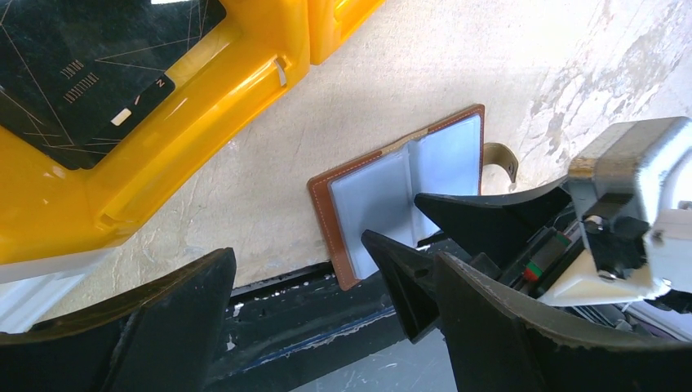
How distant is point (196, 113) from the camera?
5.52 inches

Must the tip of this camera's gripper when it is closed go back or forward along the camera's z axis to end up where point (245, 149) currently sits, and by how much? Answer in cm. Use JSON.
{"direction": "forward", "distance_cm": 5.2}

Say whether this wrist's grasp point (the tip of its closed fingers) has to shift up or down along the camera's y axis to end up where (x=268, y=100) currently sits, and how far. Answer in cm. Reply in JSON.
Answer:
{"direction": "up", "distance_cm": 6.8}

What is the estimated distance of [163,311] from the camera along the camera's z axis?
9.1cm

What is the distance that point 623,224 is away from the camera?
0.349ft

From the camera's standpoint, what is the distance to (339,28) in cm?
15.5

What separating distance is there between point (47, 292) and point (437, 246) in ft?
0.915

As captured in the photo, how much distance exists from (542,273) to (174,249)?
0.635 ft

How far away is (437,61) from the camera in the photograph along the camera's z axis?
0.245 metres

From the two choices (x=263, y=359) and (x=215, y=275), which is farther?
(x=263, y=359)

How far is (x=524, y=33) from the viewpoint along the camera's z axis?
0.909 feet

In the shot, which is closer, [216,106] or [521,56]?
[216,106]

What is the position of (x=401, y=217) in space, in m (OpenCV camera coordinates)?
(0.039, 0.015, 0.279)

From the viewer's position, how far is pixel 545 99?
0.328 meters

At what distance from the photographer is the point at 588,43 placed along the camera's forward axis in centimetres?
32.7

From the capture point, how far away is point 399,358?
0.373 meters

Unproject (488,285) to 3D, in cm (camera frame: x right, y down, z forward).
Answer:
(4.0, 2.5, 10.2)

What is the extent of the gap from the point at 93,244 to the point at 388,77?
18.4 cm

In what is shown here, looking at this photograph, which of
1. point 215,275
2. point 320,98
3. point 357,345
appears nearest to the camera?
point 215,275

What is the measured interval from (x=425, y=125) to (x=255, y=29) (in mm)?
153

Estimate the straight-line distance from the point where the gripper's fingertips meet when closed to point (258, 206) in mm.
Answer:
90

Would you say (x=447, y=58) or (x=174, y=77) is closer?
(x=174, y=77)

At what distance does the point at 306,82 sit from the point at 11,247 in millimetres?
148

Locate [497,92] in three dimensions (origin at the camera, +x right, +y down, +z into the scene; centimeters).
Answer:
(12.1, -8.8, 28.9)

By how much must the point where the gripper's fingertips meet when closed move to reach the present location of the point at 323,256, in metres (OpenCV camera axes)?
(-0.013, 0.019, 0.118)

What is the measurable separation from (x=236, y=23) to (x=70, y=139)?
0.086m

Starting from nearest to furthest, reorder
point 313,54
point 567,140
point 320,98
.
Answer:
point 313,54
point 320,98
point 567,140
